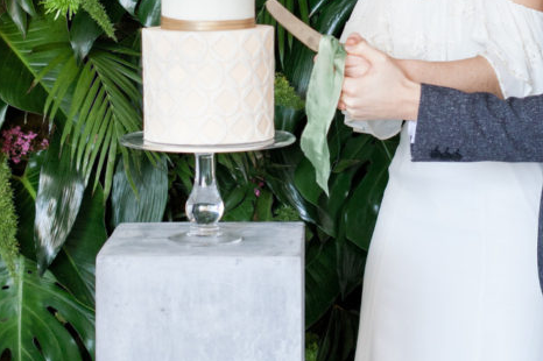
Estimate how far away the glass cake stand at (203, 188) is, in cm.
156.2
